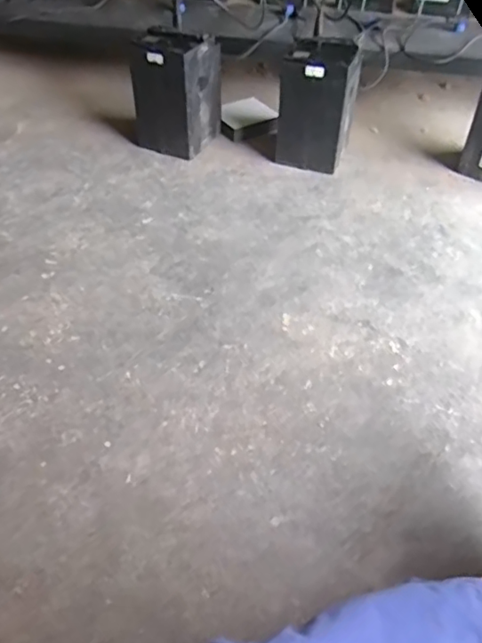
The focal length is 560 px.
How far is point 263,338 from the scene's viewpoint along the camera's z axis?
0.98 metres

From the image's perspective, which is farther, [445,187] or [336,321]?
[445,187]

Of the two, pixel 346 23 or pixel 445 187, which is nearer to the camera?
pixel 445 187

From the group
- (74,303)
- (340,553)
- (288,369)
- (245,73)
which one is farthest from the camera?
(245,73)

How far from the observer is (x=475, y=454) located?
81.7 cm

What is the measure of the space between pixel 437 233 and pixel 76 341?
30.33 inches

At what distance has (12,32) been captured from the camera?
1.63m

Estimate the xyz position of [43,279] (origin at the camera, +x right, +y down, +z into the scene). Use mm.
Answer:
(-384, -81, 1077)

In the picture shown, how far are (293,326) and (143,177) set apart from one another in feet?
1.93

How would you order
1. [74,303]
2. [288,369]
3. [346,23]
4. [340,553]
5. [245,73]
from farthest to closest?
[245,73]
[346,23]
[74,303]
[288,369]
[340,553]

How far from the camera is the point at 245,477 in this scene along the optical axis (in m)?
0.79

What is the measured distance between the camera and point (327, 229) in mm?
1194

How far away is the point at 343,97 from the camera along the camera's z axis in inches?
48.29

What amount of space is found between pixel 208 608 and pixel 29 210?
0.93m

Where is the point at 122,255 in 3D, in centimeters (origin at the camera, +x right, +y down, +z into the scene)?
(-24.2, -13.4, 113.2)

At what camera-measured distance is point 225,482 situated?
78.3 centimetres

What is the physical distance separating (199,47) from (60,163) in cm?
43.1

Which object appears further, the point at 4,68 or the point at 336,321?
the point at 4,68

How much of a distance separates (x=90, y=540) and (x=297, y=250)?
68.2 centimetres

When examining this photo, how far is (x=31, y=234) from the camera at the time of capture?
1.18 m

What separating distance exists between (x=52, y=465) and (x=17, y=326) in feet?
0.97

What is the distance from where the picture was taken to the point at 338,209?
4.069ft

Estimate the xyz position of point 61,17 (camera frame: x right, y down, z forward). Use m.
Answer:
(-0.521, -0.885, 1.613)
